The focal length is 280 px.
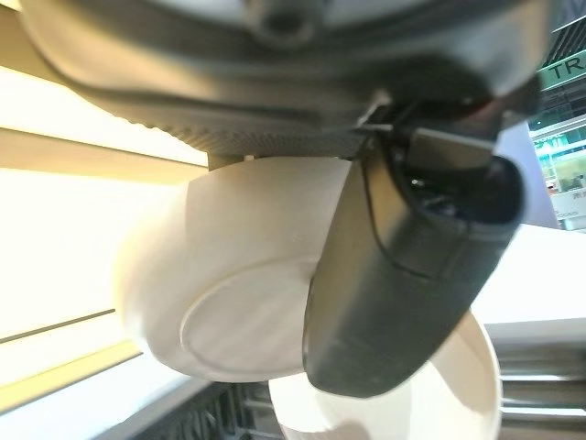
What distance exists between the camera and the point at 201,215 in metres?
0.090

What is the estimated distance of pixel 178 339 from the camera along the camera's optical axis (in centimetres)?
10.8

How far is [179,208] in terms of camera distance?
0.092 meters

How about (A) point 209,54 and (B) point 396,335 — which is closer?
(A) point 209,54

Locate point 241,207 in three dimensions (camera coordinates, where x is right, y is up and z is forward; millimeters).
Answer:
(-21, 8, 88)

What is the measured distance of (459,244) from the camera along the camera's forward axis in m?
0.048

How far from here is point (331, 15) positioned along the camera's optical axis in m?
0.042

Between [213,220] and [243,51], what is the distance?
0.054 m

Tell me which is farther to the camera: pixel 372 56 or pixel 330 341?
pixel 330 341

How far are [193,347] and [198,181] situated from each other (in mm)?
69

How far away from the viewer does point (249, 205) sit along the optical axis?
0.286ft

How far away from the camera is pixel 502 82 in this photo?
0.049m

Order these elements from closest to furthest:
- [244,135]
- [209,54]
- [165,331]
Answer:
[209,54] < [244,135] < [165,331]

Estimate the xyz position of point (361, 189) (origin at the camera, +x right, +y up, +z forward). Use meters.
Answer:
(0.011, 0.009, 0.058)

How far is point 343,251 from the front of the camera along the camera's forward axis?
0.064 meters

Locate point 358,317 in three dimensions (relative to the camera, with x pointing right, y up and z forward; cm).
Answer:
(1.2, -2.0, 6.6)

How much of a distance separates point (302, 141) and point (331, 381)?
0.240 ft

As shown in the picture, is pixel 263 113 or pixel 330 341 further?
pixel 330 341

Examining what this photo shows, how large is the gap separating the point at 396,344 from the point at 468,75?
59 millimetres

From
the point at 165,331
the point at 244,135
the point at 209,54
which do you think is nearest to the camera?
the point at 209,54

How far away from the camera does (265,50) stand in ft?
0.153

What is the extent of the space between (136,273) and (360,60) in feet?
0.310
